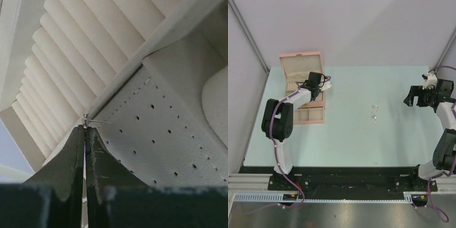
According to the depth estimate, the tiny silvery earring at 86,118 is 156mm from the camera.
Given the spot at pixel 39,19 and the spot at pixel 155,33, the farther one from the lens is the spot at pixel 39,19.
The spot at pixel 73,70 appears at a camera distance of 158mm.
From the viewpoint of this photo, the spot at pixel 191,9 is 85mm away.
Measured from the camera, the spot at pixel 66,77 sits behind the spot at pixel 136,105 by 40mm.
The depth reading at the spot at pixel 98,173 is 87mm.
